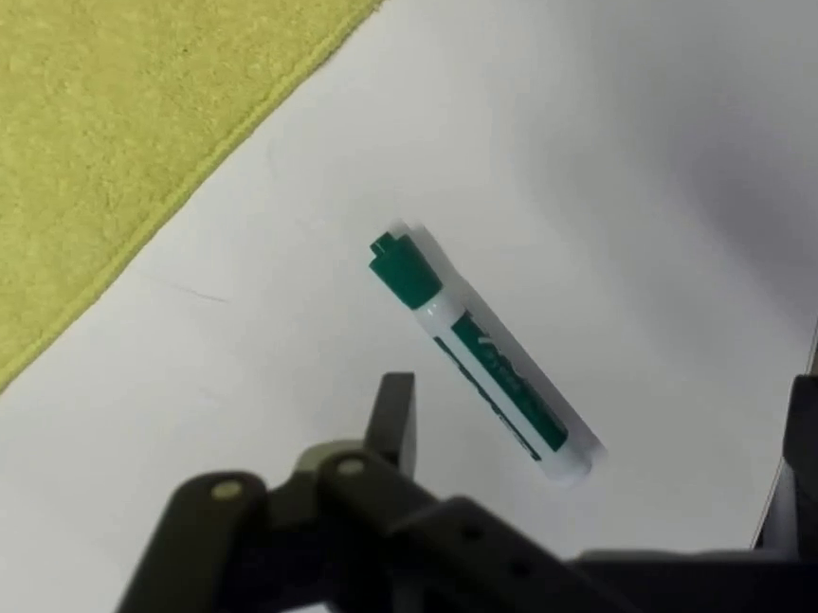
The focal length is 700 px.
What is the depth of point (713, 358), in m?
0.27
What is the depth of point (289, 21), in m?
0.24
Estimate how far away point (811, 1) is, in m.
0.24
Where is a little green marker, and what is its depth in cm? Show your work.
Pixel: (482, 373)
Edges: (378, 238), (581, 477)
Size in the image = √((581 - 378)² + (477 - 238)²) = 314 px
Actual size ≈ 12.0 cm
Depth = focal length · actual size / size in the image = 700 · 12.0 / 314 = 26.8 cm
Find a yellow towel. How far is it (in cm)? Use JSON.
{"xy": [52, 146], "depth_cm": 24.9}
